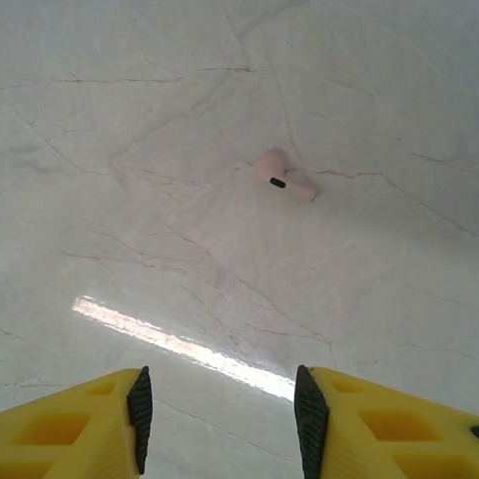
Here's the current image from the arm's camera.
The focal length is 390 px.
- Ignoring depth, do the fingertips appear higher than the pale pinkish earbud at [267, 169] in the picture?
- No.
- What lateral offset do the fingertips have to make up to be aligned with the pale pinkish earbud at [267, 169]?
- Right by 2.4cm.
